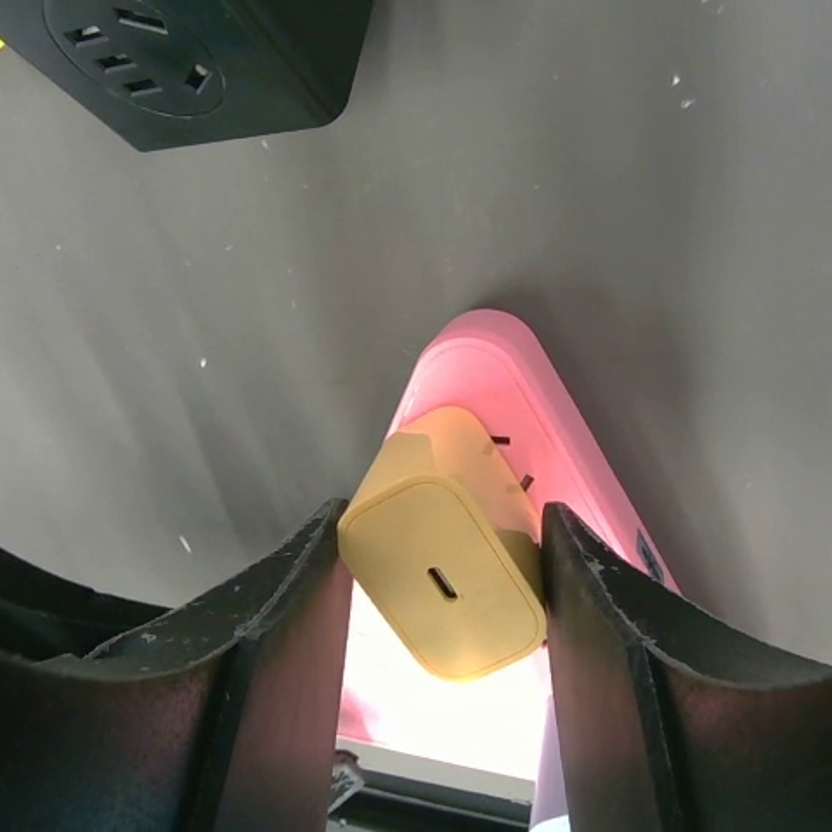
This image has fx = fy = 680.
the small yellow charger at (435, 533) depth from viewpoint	12.2 centimetres
